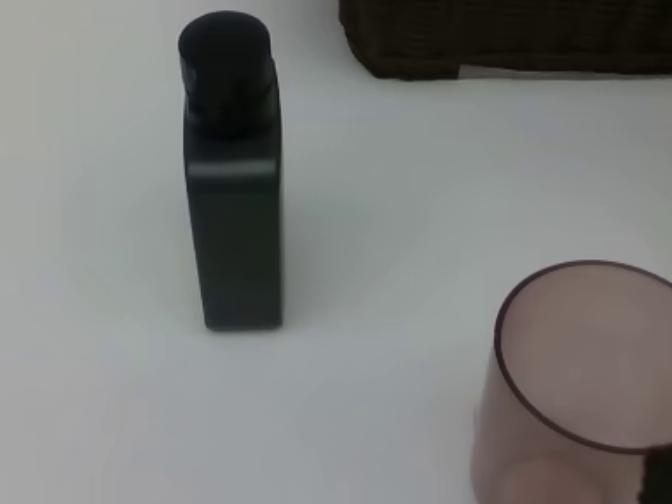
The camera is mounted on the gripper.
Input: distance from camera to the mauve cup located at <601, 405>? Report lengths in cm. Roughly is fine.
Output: Maybe 37 centimetres.
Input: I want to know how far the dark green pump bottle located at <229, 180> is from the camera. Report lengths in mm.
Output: That's 352 millimetres.
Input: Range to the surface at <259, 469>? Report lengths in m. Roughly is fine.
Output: Its depth is about 0.40 metres.
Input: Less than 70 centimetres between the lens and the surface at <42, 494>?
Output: yep
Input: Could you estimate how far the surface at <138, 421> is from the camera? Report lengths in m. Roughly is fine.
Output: 0.41 metres, roughly.
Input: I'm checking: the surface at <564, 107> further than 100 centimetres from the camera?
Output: nope
